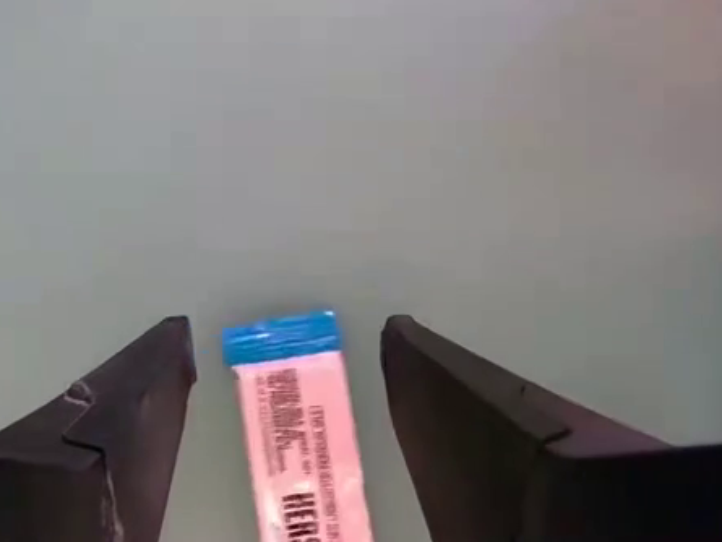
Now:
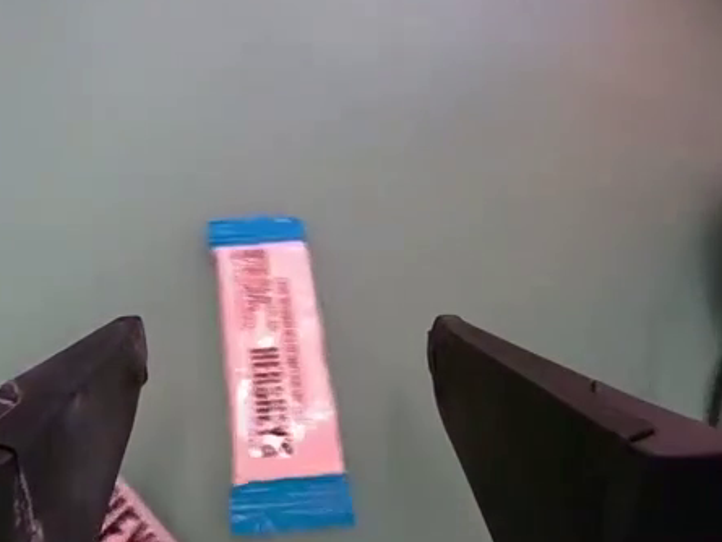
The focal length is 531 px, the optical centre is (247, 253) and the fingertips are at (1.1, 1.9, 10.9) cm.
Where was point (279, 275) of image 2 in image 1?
[313, 402]
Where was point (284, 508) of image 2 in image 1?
out of view
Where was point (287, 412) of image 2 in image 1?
out of view
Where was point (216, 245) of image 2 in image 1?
[236, 363]
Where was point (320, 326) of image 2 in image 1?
[359, 471]
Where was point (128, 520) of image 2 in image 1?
out of view
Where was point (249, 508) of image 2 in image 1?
out of view
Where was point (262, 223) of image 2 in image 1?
[288, 318]
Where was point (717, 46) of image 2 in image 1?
out of view
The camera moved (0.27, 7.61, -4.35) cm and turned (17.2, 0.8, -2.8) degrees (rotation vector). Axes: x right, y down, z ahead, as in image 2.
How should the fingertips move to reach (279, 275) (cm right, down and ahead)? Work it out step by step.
Same point in image 1: (313, 402)
Lens distortion: small
Corrected for the turn = (313, 402) rotated by (-17.2, -0.8, 2.8) degrees = (302, 599)
Parallax in y = 599 - 275 = 324 px
Pixels from centre = 599 - 253 = 346 px
Depth = (focal length * move down - pixels from centre * move ahead) / parallax = (531 * 7.61 - 346 * (-4.35)) / 324 = (4040.91 - (-1505.1)) / 324 = 5546.01 / 324 = 17.1 cm
Right of the camera = (x - centre x) * depth / focal length = (279 - 247) * 17.1 / 531 = 1.0 cm
Down from the camera = (y - centre y) * depth / focal length = (275 - 253) * 17.1 / 531 = 0.7 cm
From the fingertips = (right, down, depth) - fingertips = (1.0, 0.7, 17.1) - (1.1, 1.9, 10.9) = (-0.1, -1.2, 6.2) cm
Between the fingers? no
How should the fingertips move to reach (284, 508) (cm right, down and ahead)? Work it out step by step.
Same point in image 1: out of view, so can't triangulate
Estimated depth ≈ 14.3 cm
Right of the camera = (x - centre x) * depth / focal length = (284 - 247) * 14.3 / 531 = 1.0 cm
Down from the camera = (y - centre y) * depth / focal length = (508 - 253) * 14.3 / 531 = 6.9 cm
From the fingertips = (right, down, depth) - fingertips = (1.0, 6.9, 14.3) - (1.1, 1.9, 10.9) = (-0.1, 5.0, 3.4) cm
Between the fingers? no
